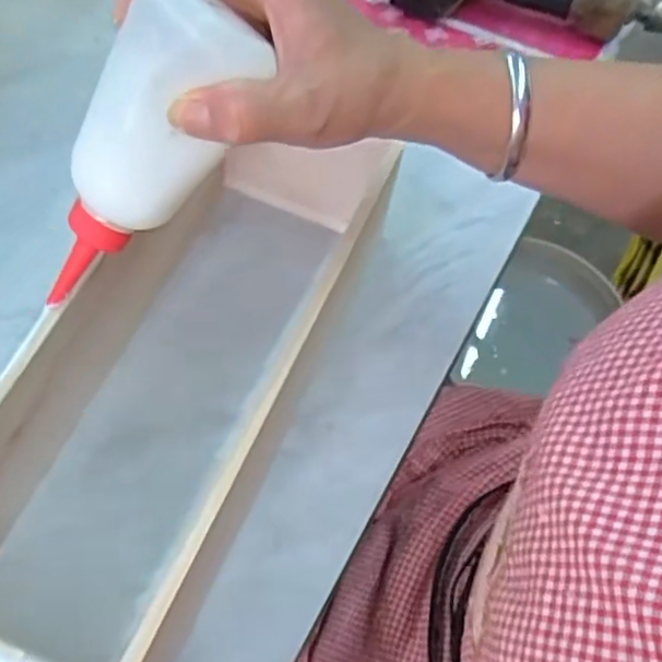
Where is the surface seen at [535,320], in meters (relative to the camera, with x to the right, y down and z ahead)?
(0.250, -0.008, 0.898)

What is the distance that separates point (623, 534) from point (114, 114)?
0.25 metres

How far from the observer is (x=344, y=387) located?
0.44m

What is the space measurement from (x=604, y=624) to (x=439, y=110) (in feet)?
0.78

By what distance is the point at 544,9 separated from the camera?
63.4 cm

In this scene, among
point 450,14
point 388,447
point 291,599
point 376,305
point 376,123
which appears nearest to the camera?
point 376,123

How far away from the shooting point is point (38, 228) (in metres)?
0.48

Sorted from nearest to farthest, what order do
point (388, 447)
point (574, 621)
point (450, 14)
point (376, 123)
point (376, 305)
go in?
point (574, 621) < point (376, 123) < point (388, 447) < point (376, 305) < point (450, 14)

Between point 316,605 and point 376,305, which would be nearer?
point 316,605

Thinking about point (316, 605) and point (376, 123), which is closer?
point (376, 123)

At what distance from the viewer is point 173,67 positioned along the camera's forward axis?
0.951 feet

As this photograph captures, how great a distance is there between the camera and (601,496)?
0.695 feet

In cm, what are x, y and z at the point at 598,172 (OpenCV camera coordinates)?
(12.7, -7.4, 36.0)

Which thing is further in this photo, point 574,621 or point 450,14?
point 450,14

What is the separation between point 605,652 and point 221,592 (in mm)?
238

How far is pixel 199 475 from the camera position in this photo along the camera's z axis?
40.7 cm

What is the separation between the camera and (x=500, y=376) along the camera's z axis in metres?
0.88

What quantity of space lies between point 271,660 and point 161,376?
0.18 meters

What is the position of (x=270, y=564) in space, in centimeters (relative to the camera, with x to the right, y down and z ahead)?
(-3.4, 13.1, 38.3)

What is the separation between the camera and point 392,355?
1.498 feet

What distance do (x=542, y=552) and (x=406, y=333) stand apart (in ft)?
0.83

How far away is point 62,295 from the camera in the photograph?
0.35 m

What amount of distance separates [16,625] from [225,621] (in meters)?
0.11
